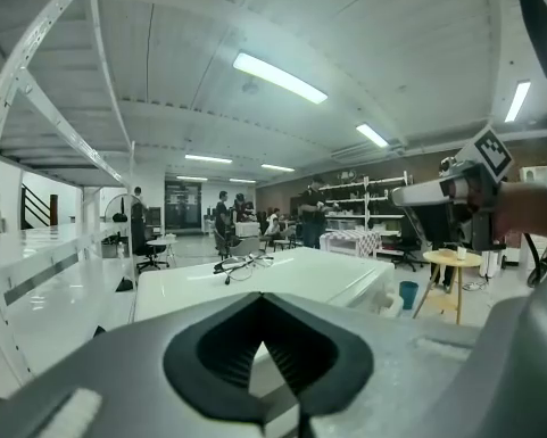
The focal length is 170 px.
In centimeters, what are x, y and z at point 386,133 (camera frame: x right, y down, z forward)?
(257.8, -187.7, 325.4)

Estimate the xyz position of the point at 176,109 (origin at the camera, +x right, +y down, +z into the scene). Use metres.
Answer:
(-1.608, -1.840, 2.281)

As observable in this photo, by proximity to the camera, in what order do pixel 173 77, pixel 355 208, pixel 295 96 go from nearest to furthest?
pixel 173 77, pixel 295 96, pixel 355 208

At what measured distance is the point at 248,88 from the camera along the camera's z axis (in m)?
1.559

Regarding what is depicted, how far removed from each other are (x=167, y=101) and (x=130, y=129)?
1.410 meters

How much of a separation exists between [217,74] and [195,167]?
3340 millimetres

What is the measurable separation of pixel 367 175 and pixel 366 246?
2697 millimetres

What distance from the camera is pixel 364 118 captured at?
9.111 feet

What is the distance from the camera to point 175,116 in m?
2.380

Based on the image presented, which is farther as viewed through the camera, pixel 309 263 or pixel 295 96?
pixel 295 96

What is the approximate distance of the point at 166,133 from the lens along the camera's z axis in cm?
309.6

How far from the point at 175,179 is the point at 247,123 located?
2.958 metres

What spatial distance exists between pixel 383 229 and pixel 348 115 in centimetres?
275.7

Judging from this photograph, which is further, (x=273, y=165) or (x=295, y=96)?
(x=273, y=165)

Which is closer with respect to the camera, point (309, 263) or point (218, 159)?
point (309, 263)

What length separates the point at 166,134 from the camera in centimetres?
314.9

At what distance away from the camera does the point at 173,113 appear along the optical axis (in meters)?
2.303

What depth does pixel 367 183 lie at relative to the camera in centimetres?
401.7

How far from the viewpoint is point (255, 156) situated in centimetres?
487.3

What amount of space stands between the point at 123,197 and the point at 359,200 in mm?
5033

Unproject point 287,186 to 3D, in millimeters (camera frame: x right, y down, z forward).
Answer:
(438, -1039, 5320)

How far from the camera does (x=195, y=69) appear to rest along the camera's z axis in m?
1.531

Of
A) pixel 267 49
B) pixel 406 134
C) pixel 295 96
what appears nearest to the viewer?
pixel 267 49
